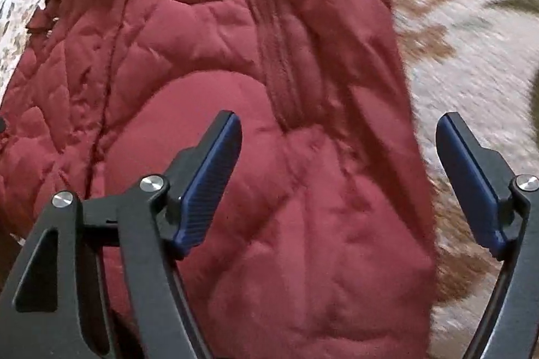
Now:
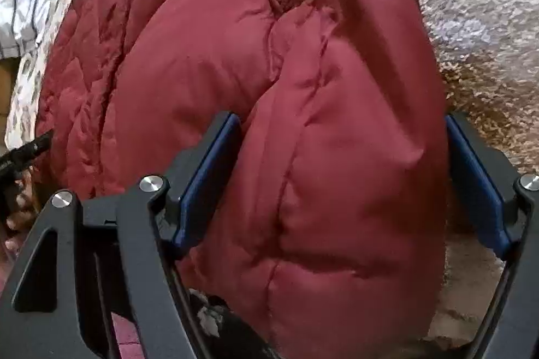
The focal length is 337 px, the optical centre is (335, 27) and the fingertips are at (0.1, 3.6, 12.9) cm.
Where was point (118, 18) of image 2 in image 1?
[96, 87]
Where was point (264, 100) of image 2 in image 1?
[288, 212]
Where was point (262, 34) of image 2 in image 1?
[275, 152]
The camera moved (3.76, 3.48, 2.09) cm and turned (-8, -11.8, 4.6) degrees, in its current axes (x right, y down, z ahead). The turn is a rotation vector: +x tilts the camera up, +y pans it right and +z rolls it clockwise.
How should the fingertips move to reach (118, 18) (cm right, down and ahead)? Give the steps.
Same point in image 1: (96, 87)
Lens distortion: too large to triangulate
Depth ≈ 23.0 cm
Right of the camera ≈ -17.5 cm
Down from the camera ≈ -0.7 cm
From the fingertips = (right, down, depth) - fingertips = (-17.5, -0.7, 23.0) - (0.1, 3.6, 12.9) = (-17.6, -4.3, 10.1) cm
If I closed now, would that point be between the fingertips? no
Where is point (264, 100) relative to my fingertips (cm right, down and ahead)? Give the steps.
Same point in image 1: (288, 212)
Lens distortion: large, but it mostly cancels out here
With the camera's turn undone = (288, 212) rotated by (8, 11.8, -4.6) degrees = (371, 155)
Parallax in x = 371 - 264 = 107 px
Pixels from centre = 371 - 335 = 36 px
Depth = (focal length · move right - pixels from centre · move ahead) / parallax = (337 · 3.76 - 36 · 2.09) / 107 = (1267.12 - 75.24) / 107 = 1191.88 / 107 = 11.1 cm
Right of the camera = (x - centre x) · depth / focal length = (264 - 335) · 11.1 / 337 = -2.3 cm
Down from the camera = (y - centre y) · depth / focal length = (100 - 27) · 11.1 / 337 = 2.4 cm
From the fingertips = (right, down, depth) - fingertips = (-2.3, 2.4, 11.1) - (0.1, 3.6, 12.9) = (-2.4, -1.2, -1.8) cm
If I closed now, would that point be between the fingertips? maybe
